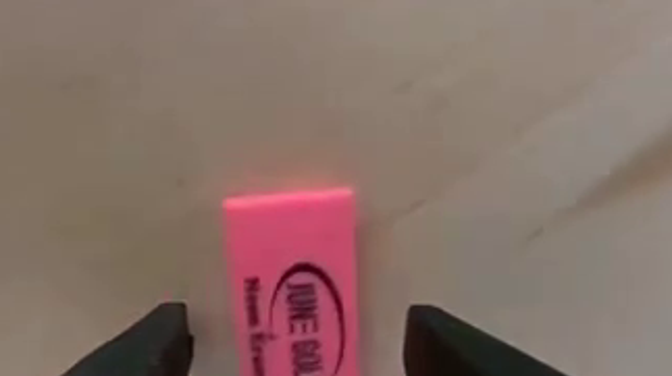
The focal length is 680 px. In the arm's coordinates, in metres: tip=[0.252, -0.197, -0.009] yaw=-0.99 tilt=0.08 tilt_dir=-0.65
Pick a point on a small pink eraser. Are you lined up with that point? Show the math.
Small pink eraser: at (296, 320)
Spot straight below the gripper: (310, 339)
Offset right in the image ≈ -0.002 m
Offset up in the image ≈ 0.004 m
Image right, in the arm's axes = (cos(yaw), sin(yaw)) = (cos(-0.99), sin(-0.99)) = (0.549, -0.836)
Image up, in the arm's axes = (-sin(yaw), cos(yaw)) = (0.836, 0.549)
Move = offset right · image right + offset up · image up = -0.002 · (0.549, -0.836) + 0.004 · (0.836, 0.549) = (0.002, 0.004) m
New position = tip + move = (0.252, -0.197) + (0.002, 0.004) = (0.254, -0.193) m
Length of the move = √(0.002² + 0.004²) = 0.004 m
Lined up (within 0.02 m)? 0.004 < 0.02, so yes
